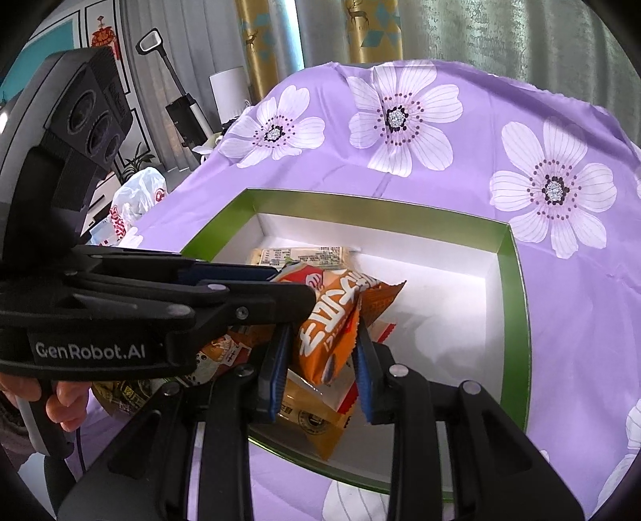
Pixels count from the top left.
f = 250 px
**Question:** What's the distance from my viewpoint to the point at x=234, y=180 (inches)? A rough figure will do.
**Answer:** The depth is 17 inches.

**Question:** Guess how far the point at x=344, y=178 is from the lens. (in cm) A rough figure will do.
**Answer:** Maybe 39 centimetres.

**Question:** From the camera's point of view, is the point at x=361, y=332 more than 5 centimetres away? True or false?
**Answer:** True

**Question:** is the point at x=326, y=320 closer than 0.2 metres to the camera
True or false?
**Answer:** True

